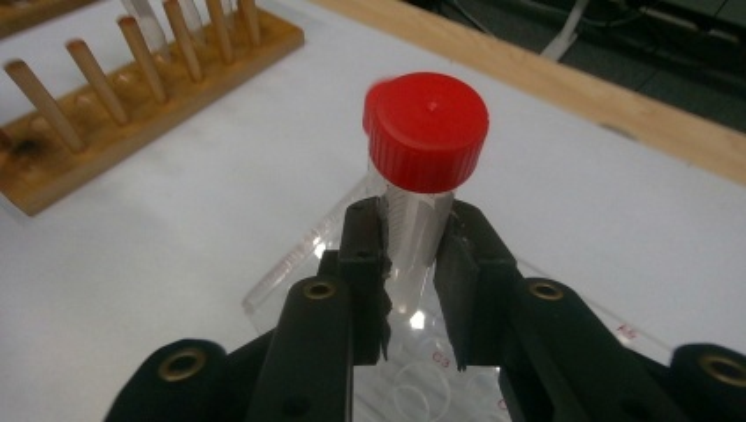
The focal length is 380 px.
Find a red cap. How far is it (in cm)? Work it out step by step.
Pixel: (426, 118)
Edges: (425, 72), (425, 192)
Size in the image = 192 - 72 = 120 px
Physical size ≈ 1.9 cm
Depth = focal length * physical size / size in the image = 380 * 1.9 / 120 = 6.0 cm
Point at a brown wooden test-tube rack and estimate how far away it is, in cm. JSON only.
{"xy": [64, 145], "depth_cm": 23.8}
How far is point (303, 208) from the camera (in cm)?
24.1
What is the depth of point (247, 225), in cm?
23.1
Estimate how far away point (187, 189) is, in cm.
24.3
